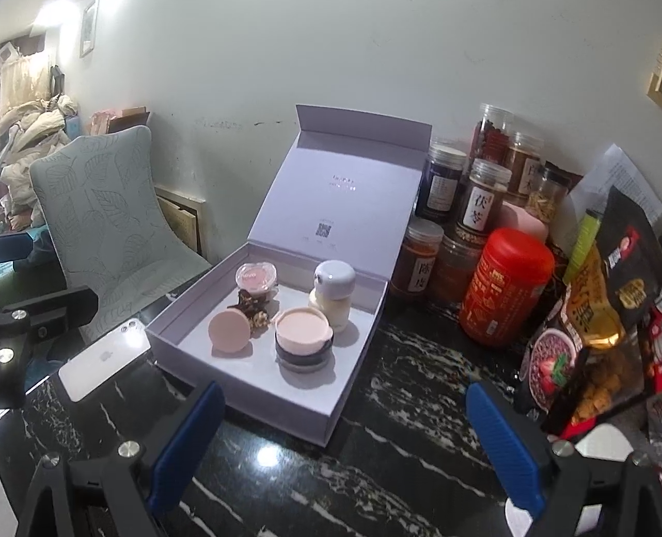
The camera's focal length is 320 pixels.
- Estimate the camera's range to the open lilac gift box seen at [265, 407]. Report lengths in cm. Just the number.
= 27.7
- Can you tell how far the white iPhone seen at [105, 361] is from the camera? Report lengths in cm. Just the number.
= 31.3
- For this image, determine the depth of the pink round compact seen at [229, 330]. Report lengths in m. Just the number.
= 0.353
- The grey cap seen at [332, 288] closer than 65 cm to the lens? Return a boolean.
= true
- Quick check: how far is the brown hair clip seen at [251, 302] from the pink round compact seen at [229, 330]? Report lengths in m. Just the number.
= 0.050
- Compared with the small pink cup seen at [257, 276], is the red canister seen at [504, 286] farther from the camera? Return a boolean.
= false
